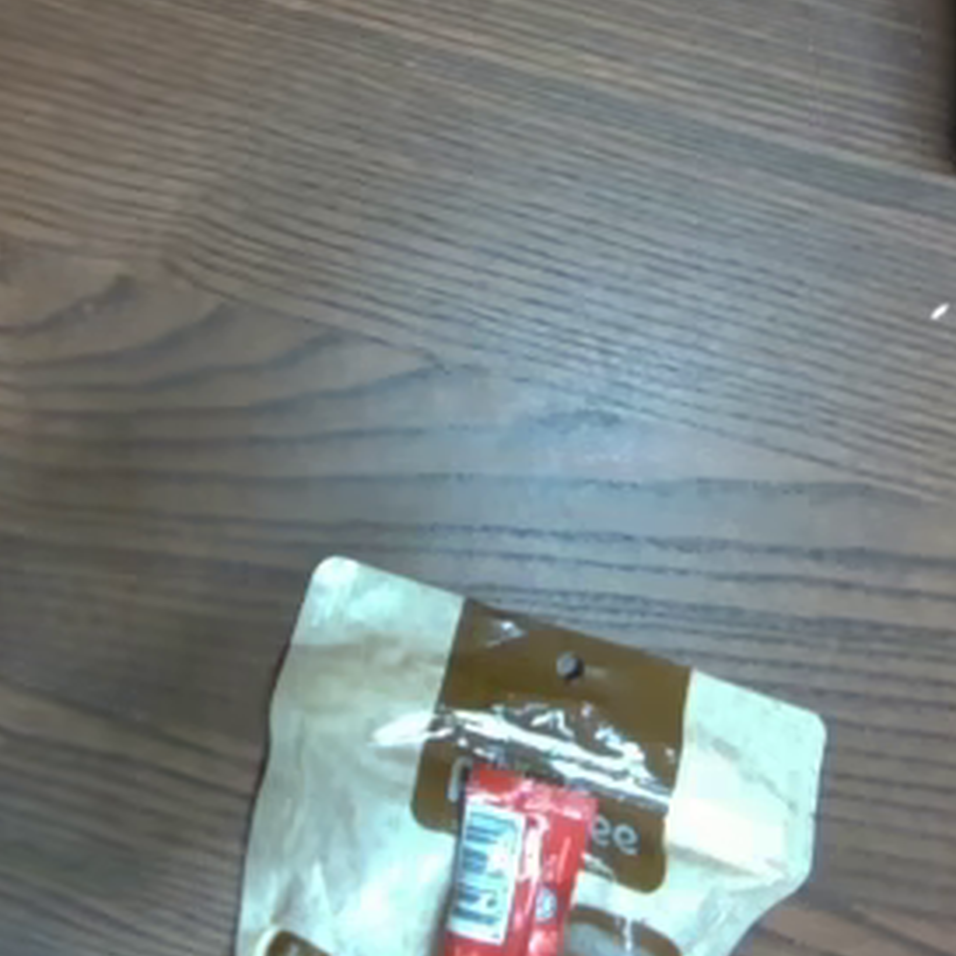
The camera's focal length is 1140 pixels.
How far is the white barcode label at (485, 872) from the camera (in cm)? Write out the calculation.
Real size ≈ 3.4 cm
Edge pixels: (476, 938), (495, 806)
Size in the image = sqrt((495 - 476)^2 + (938 - 806)^2) = 133 px
Distance = focal length * real size / size in the image = 1140 * 3.4 / 133 = 29.1 cm
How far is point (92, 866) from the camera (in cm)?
32.4
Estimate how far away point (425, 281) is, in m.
0.336
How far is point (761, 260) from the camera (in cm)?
33.9
